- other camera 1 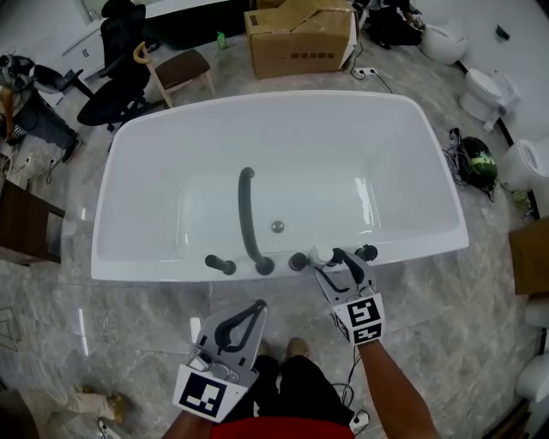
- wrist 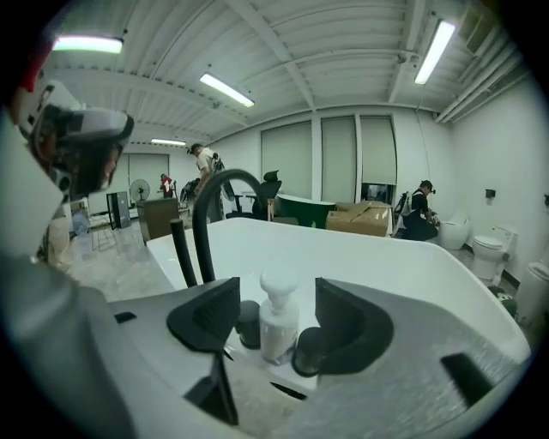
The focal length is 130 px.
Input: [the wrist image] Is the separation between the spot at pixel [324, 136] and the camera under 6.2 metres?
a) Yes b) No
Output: a) Yes
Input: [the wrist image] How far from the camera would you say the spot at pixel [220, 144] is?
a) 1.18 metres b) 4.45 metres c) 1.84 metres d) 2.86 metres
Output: b) 4.45 metres
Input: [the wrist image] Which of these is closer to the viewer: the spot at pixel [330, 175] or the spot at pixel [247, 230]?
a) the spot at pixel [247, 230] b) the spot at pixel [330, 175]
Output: a) the spot at pixel [247, 230]
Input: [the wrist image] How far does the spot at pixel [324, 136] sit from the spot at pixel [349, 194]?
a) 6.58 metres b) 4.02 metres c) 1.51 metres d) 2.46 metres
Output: c) 1.51 metres
